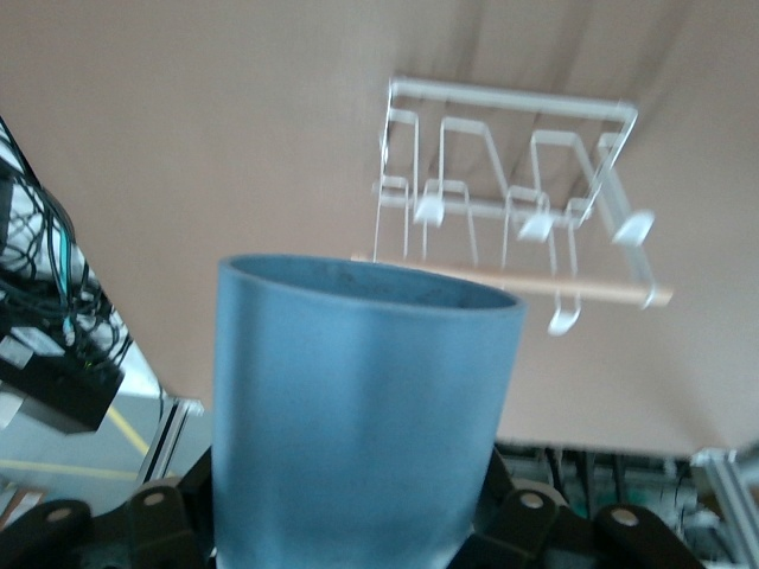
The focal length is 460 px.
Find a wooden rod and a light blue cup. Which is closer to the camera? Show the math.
Wooden rod: pixel (625, 293), depth: about 35.3 cm
Light blue cup: pixel (362, 372), depth: about 9.4 cm
Compare the depths: 9.4 < 35.3
Answer: light blue cup
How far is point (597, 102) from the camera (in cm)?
41.8
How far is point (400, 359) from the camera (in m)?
0.09
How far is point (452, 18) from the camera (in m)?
0.38
